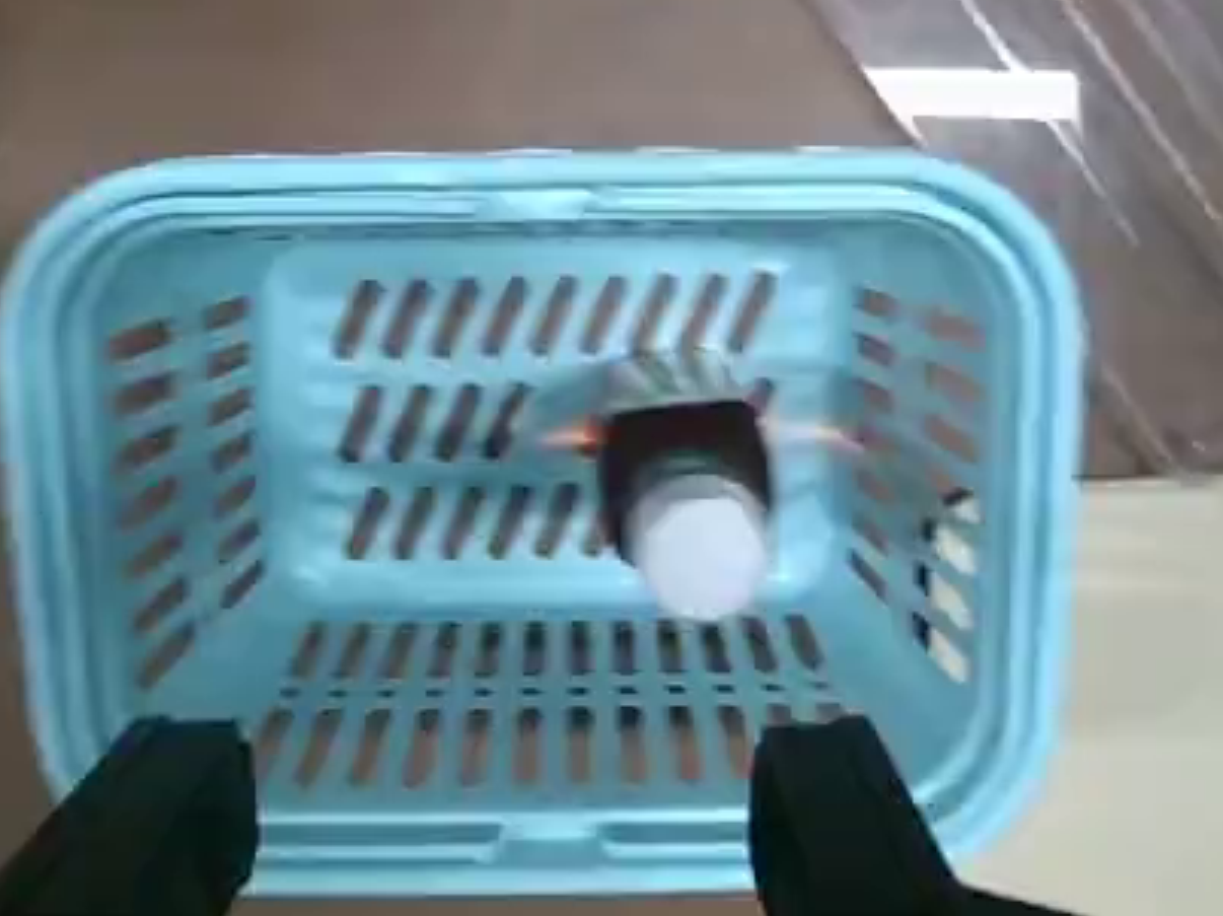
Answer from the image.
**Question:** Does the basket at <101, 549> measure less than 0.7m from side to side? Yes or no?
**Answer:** Yes

